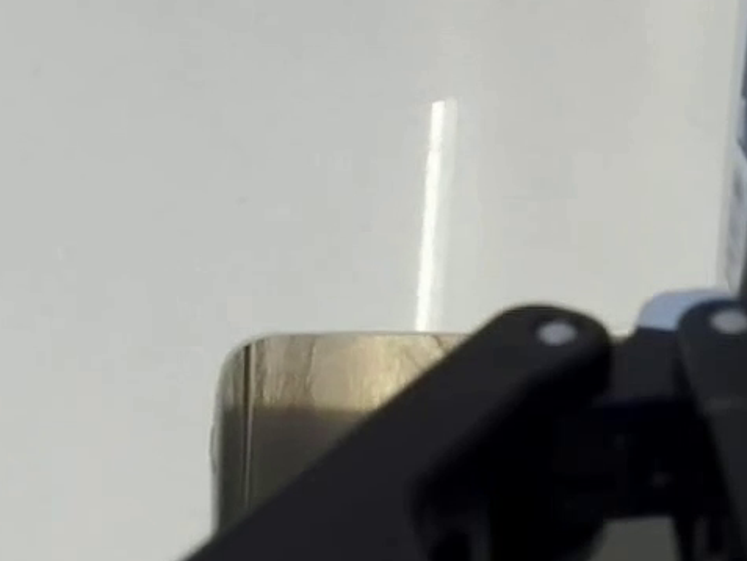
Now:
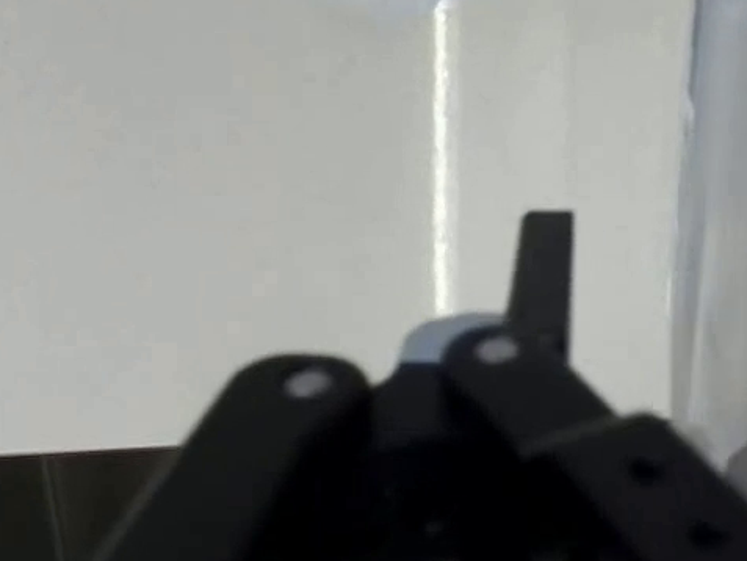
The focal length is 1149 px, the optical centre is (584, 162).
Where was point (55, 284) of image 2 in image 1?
[483, 179]
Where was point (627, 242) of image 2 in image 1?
out of view
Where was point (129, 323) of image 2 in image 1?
[531, 218]
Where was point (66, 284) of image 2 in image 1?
[491, 179]
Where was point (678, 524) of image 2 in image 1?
on the gripper
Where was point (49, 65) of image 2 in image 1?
out of view
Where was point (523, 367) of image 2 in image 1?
on the gripper
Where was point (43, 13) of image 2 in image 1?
out of view
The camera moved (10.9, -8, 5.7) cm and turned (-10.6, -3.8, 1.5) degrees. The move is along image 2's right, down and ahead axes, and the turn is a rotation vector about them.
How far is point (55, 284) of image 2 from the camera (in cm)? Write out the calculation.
Match in image 1: (483, 179)
Lens distortion: small
Without the rotation = (483, 179) rotated by (10.6, 3.8, -1.5) degrees = (556, -34)
Shift in x = 556 − 55 = 501 px
Pixels from centre = 556 − 584 = -28 px
Depth = (focal length × move right − pixels from centre × move ahead) / shift = (1149 × 10.9 − (-28) × 5.7) / 501 = (12524.1 − (-159.6)) / 501 = 12683.7 / 501 = 25.3 cm
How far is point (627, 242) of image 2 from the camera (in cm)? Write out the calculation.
Match in image 1: out of view, so can't triangulate
Depth by eye ≈ 27.1 cm
